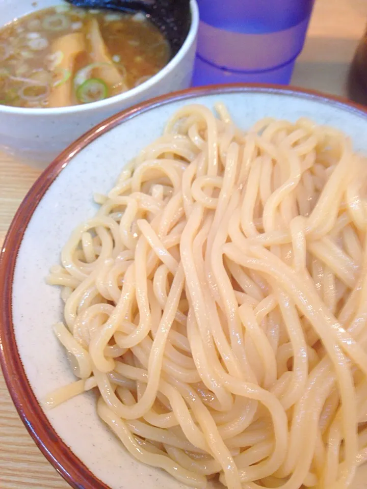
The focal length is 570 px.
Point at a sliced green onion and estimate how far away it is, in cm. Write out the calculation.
Location: (92, 90)
Edges: (76, 96), (106, 86)
Apparent size = sqrt((106 - 76)^2 + (96 - 86)^2) = 32 px
Actual size ≈ 1.7 cm
Depth = focal length * actual size / apparent size = 570 * 1.7 / 32 = 30.3 cm
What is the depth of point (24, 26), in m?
0.34
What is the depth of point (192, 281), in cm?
24.4
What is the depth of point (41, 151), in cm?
29.7
